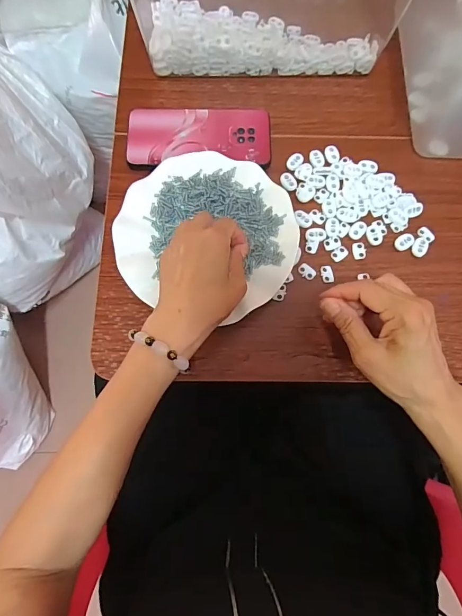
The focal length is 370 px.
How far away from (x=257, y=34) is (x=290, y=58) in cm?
4.7

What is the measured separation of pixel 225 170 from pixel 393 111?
0.748 ft

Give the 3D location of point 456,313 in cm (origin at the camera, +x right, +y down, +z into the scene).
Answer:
(23.6, 0.6, 39.1)

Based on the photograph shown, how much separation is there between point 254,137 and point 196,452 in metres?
0.395

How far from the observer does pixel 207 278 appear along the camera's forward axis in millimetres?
310

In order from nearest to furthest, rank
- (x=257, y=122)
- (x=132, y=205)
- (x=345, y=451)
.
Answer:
(x=132, y=205) → (x=257, y=122) → (x=345, y=451)

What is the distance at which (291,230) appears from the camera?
1.277ft

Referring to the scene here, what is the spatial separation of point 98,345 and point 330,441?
322mm

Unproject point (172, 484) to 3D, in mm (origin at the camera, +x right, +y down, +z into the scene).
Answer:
(-72, 219, 464)

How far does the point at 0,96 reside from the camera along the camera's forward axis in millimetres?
559

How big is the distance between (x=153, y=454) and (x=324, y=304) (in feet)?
0.959

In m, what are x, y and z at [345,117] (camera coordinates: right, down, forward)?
(0.140, -0.234, 0.459)

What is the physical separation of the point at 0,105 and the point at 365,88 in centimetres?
52.2

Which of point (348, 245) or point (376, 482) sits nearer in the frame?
point (348, 245)

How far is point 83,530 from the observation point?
0.291 metres

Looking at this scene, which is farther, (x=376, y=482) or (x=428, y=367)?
(x=376, y=482)

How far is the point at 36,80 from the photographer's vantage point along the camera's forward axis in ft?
2.024

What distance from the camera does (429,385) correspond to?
29.1cm

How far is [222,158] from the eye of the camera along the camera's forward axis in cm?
41.4

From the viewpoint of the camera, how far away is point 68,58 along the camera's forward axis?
2.275 ft

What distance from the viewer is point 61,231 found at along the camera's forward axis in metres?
0.685

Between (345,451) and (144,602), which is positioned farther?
(345,451)

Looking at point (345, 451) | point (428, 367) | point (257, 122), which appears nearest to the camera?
point (428, 367)
